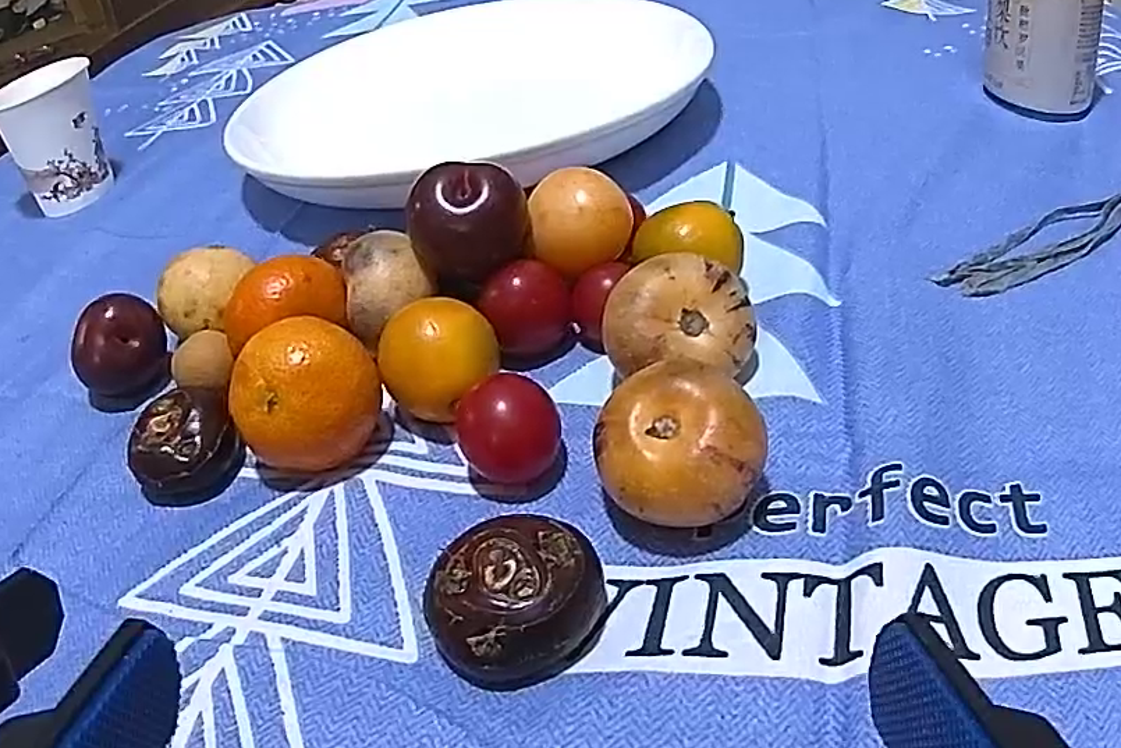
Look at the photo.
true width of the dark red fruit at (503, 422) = 2.8 centimeters
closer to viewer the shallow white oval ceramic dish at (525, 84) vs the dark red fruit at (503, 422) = the dark red fruit
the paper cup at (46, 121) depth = 43.1 centimeters
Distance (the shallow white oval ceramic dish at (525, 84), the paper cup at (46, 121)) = 28.5 centimeters
